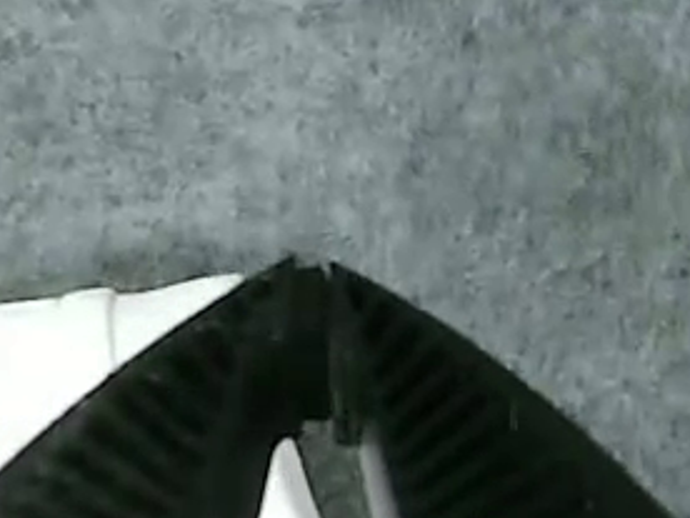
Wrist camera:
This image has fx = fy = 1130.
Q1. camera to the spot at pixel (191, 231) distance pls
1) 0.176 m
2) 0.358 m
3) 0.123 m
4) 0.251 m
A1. 1)

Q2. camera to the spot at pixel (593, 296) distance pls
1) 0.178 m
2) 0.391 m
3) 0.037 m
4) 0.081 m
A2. 1)

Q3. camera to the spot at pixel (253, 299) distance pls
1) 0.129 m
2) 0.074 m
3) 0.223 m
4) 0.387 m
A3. 1)

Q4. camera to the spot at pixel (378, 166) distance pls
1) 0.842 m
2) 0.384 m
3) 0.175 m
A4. 3)

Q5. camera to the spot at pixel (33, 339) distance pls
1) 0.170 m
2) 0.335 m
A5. 1)

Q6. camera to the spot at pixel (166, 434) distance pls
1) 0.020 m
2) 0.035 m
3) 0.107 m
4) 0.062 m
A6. 3)

